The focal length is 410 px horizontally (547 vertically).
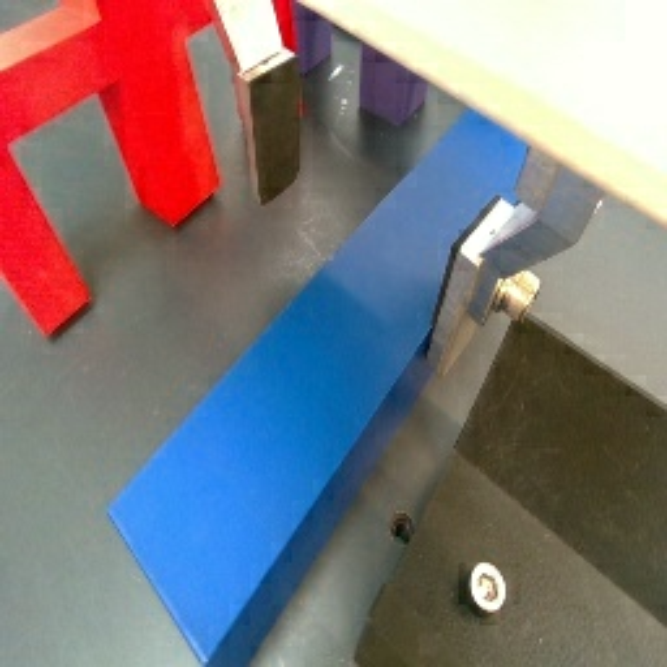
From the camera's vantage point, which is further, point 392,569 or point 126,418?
point 126,418

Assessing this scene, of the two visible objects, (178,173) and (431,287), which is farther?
(178,173)

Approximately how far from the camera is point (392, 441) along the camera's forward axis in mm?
143

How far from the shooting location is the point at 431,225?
0.17 metres

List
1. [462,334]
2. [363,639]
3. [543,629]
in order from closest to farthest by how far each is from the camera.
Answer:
1. [363,639]
2. [543,629]
3. [462,334]

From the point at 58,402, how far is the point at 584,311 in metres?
0.21

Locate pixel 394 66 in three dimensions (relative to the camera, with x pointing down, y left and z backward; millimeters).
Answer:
(-109, -37, -217)

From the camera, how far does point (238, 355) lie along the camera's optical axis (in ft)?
0.52

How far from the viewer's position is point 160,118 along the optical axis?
161mm

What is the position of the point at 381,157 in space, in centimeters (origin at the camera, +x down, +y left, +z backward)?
(-7.2, -3.0, -21.8)

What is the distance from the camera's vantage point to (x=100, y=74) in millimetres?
140

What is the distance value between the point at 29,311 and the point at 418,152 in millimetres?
188

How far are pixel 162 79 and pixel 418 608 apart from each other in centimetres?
16.4

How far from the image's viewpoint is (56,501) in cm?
13.2

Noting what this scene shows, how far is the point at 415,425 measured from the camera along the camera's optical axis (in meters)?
0.15

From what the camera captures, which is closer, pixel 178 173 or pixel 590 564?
pixel 590 564

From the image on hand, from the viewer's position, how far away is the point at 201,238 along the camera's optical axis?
18.9 centimetres

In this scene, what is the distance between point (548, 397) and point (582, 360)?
0.47 inches

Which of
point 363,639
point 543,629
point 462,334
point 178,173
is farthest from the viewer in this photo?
point 178,173

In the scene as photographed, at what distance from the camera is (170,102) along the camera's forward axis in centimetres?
16.2

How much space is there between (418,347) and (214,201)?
0.390 feet

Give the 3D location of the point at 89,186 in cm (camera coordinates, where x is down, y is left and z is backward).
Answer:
(-5.7, 12.0, -20.6)

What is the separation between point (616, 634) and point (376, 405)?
79 mm
